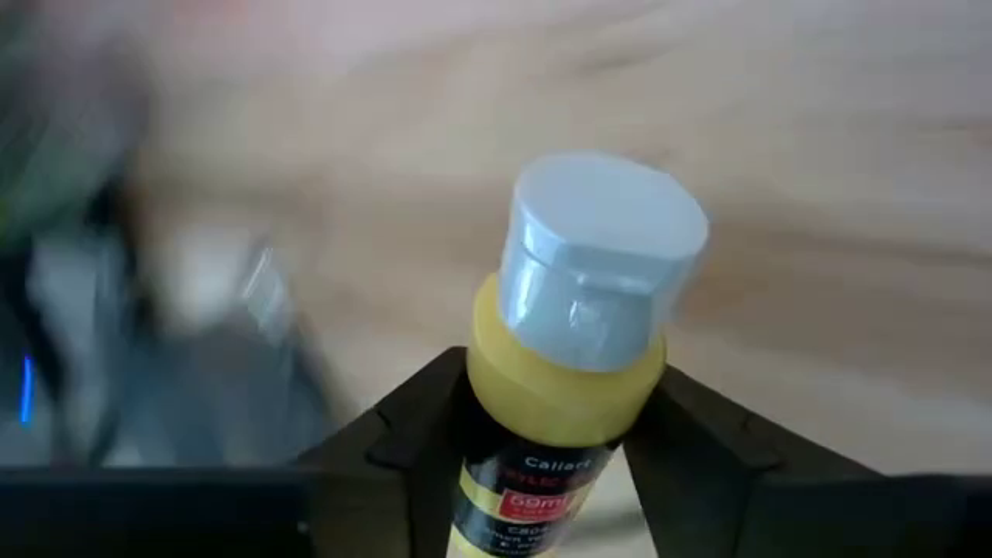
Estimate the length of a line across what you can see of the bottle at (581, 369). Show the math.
True span ≈ 2.9 cm
Edge pixels: (474, 334), (650, 392)
Span in the image = √((650 − 474)² + (392 − 334)²) = 185 px
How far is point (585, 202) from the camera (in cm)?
7.2
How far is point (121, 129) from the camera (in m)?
0.347
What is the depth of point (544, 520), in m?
0.095
